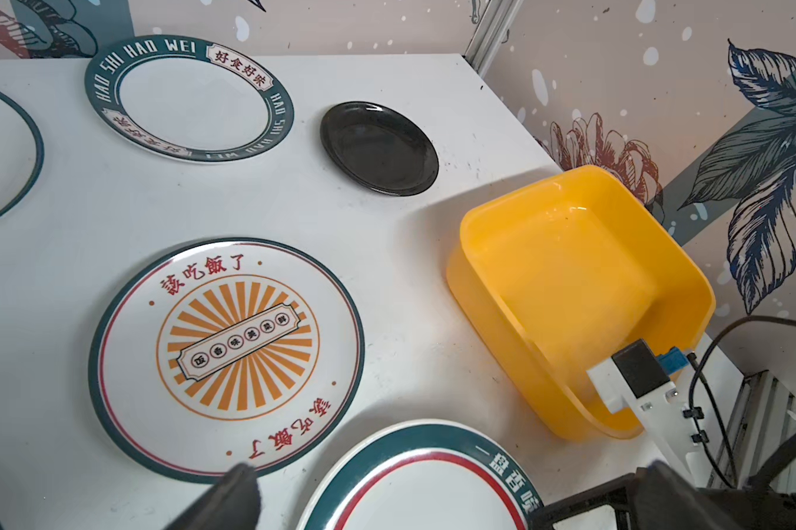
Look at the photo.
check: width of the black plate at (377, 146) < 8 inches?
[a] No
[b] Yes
b

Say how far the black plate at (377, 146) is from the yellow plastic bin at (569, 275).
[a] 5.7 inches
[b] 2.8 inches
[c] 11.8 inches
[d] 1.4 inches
c

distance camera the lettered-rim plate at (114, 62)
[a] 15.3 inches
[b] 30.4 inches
a

